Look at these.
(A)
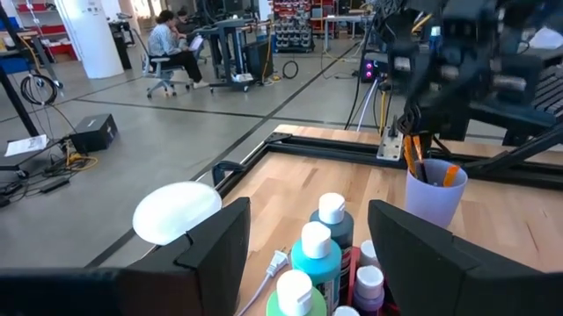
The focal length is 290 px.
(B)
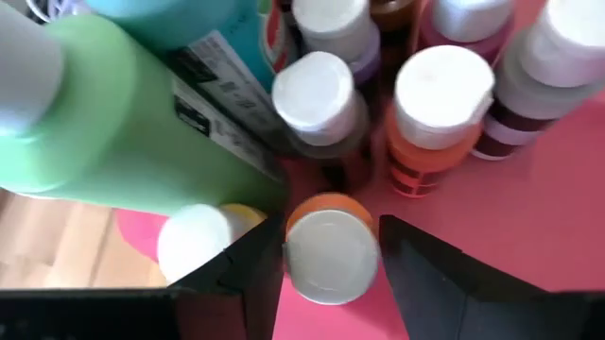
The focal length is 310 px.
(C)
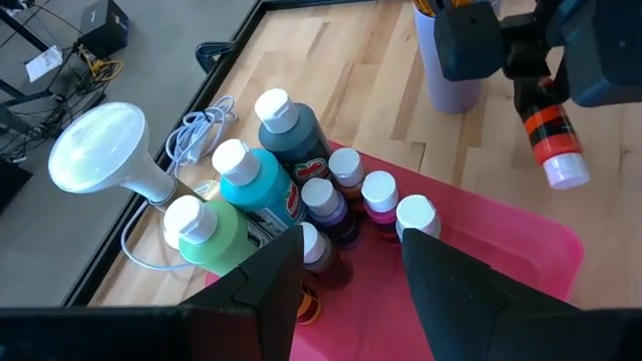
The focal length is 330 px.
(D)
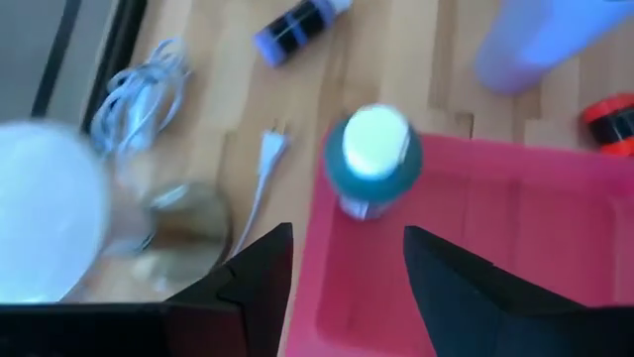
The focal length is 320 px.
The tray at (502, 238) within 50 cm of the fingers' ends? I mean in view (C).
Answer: Yes
